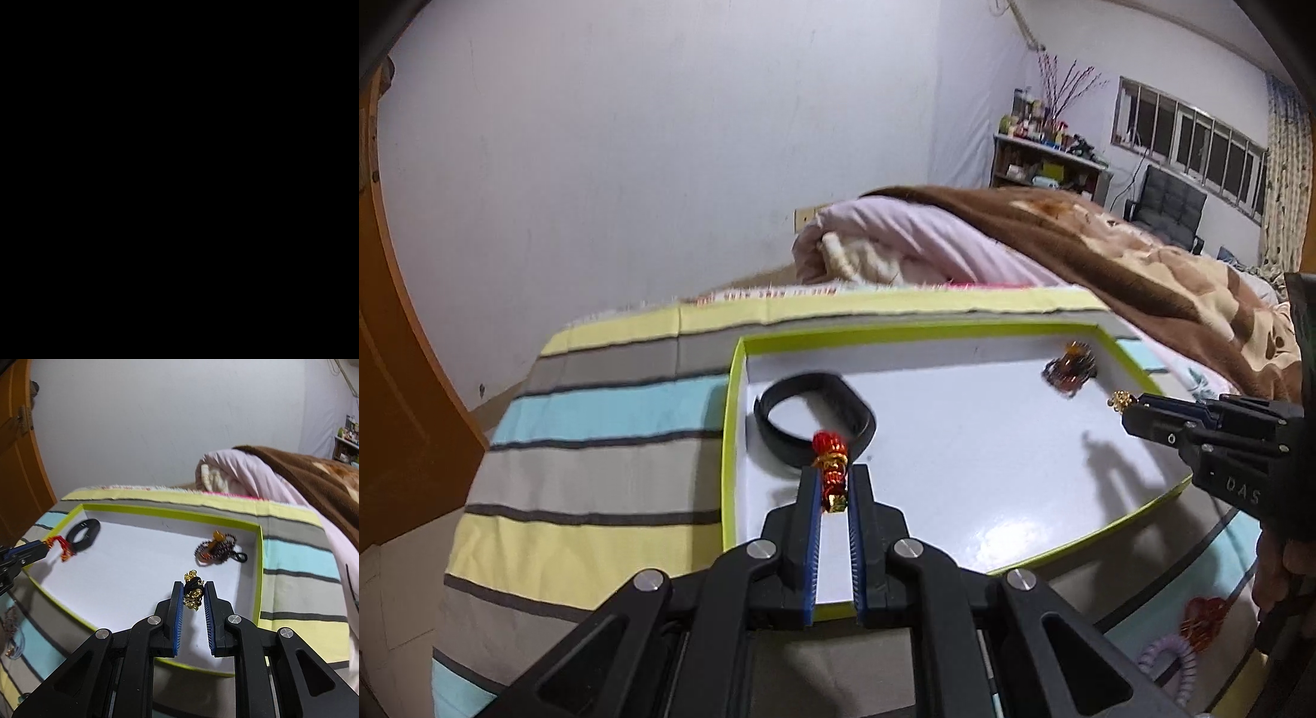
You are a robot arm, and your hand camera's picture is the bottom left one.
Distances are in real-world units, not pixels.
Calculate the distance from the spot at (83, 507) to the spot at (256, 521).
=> Approximately 28 cm.
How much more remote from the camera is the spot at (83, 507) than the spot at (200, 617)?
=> Approximately 12 cm.
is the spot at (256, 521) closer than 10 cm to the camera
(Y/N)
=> N.
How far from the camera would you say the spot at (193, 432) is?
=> Approximately 101 cm.
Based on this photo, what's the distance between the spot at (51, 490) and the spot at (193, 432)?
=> Approximately 99 cm.
